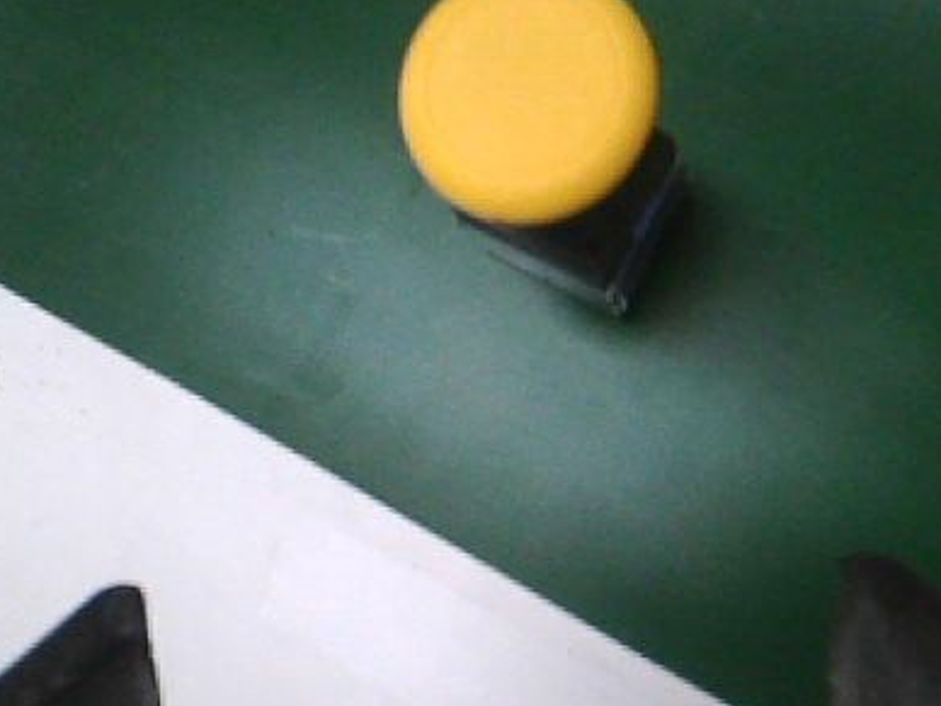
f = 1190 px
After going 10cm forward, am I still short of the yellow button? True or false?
False.
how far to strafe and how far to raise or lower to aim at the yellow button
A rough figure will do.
Jog 0cm to the right and 5cm up.
